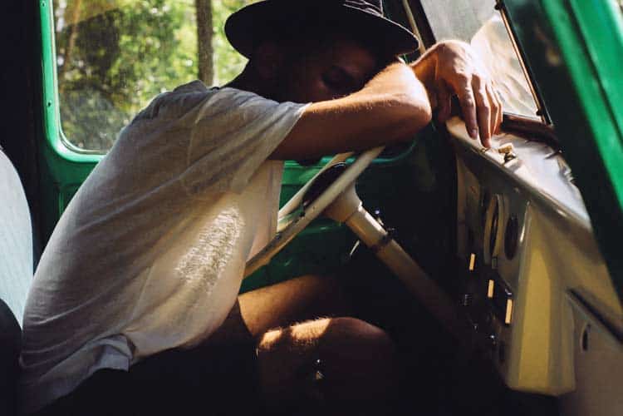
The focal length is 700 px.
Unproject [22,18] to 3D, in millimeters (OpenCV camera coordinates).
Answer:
(-1071, -699, 2578)

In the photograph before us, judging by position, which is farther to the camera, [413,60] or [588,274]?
[413,60]

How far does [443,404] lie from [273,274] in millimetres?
887

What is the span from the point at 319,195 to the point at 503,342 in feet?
1.87

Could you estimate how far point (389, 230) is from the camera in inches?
75.8

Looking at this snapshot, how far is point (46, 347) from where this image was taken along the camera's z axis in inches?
67.9

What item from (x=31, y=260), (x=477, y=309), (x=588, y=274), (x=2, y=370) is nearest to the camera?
(x=588, y=274)

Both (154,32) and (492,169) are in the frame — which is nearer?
(492,169)

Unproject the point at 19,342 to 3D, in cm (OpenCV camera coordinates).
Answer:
(-71, 33, 170)

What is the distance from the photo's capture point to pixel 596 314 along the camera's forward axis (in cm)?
109

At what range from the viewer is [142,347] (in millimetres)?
1619

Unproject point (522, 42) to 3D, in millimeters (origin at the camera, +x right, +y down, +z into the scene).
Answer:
(247, -195, 819)

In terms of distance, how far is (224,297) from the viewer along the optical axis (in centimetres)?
166

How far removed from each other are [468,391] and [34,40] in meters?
1.96

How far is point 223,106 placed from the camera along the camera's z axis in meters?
1.57

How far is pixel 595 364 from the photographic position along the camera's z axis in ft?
3.78

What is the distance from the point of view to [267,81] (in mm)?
1931

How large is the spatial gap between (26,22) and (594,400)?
231cm

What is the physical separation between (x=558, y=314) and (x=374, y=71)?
0.84 metres

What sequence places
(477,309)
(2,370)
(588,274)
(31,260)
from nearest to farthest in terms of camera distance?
1. (588,274)
2. (2,370)
3. (477,309)
4. (31,260)

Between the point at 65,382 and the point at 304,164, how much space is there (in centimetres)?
77

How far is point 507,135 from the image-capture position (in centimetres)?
185

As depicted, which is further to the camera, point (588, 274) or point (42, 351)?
point (42, 351)
